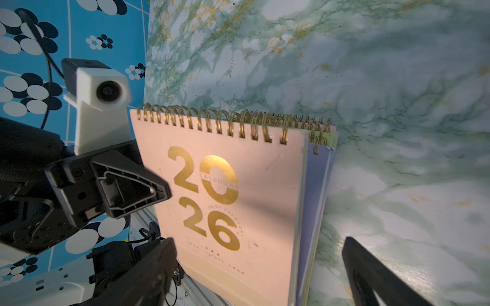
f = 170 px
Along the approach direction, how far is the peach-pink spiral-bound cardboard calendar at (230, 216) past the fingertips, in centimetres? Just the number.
2.8
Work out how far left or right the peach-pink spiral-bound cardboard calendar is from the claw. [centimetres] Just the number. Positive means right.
-1.8
